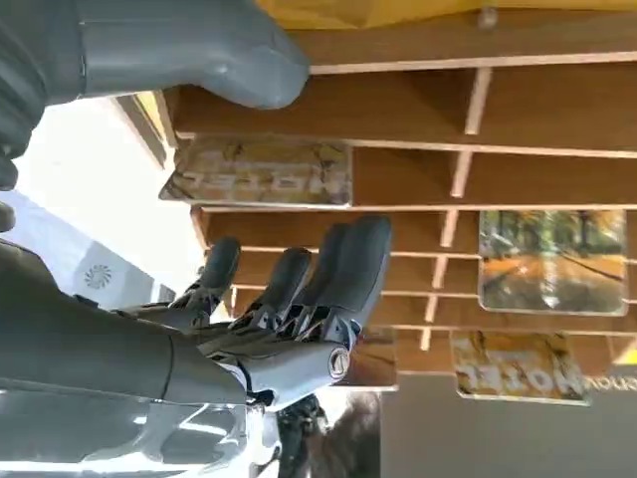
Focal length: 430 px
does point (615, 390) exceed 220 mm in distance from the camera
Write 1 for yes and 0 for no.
1
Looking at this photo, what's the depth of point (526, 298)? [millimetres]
approximately 172 mm
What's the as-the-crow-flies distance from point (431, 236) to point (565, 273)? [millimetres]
approximately 53 mm
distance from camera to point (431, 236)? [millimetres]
approximately 178 mm
